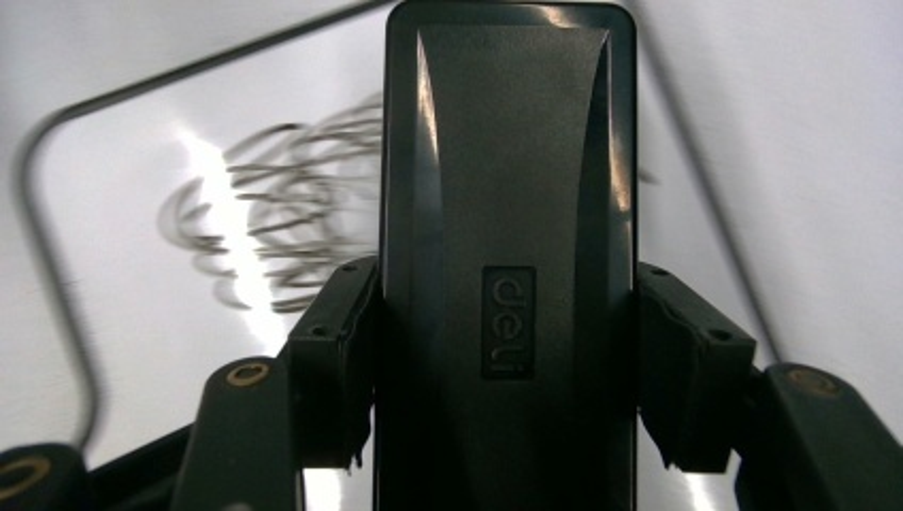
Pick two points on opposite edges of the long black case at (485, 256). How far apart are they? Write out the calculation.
Physical size ≈ 4.3 cm
Edges: (382, 256), (633, 256)
Size in the image = 633 - 382 = 251 px
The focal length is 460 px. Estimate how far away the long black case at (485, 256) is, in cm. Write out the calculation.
Depth = focal length × physical size / size in the image = 460 × 4.3 / 251 = 7.9 cm
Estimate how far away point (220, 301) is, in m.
0.112
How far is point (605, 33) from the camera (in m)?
0.079
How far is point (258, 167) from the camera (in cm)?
11.4
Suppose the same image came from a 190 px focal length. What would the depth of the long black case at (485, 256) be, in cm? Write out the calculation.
Depth = focal length × physical size / size in the image = 190 × 4.3 / 251 = 3.3 cm
